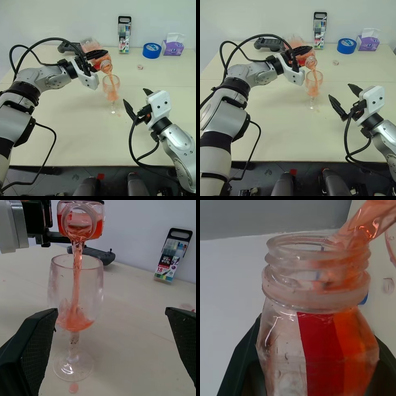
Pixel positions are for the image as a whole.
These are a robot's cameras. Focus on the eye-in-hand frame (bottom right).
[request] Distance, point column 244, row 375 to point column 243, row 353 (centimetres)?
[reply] It's about 1.0 cm.
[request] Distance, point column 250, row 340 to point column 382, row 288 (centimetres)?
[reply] It's about 42.0 cm.
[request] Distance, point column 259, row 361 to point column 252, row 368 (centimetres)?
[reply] It's about 0.4 cm.
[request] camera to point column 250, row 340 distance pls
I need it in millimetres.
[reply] Its depth is about 70 mm.
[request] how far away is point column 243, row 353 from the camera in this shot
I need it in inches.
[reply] 2.6 in from the camera.
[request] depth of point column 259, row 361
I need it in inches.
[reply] It's roughly 2.5 in from the lens.
